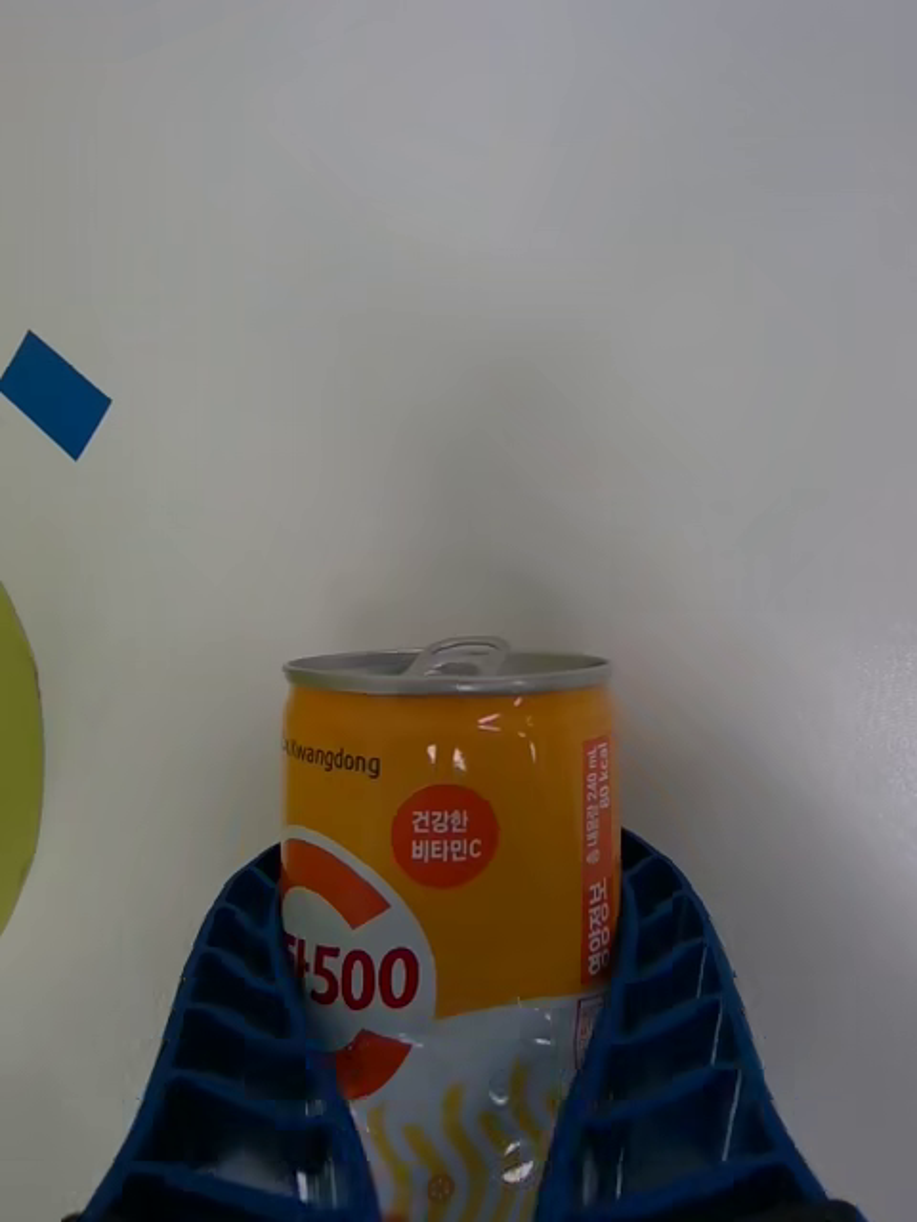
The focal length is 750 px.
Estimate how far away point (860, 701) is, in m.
0.133
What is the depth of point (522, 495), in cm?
15.5
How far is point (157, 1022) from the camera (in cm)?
17.8
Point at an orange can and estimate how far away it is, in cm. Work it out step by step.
Position in the image: (447, 879)
Opposite edges: (285, 931), (616, 931)
Size in pixels = 616 - 285 = 331 px
True size ≈ 4.9 cm
Depth = focal length · true size / size in pixels = 750 · 4.9 / 331 = 11.1 cm
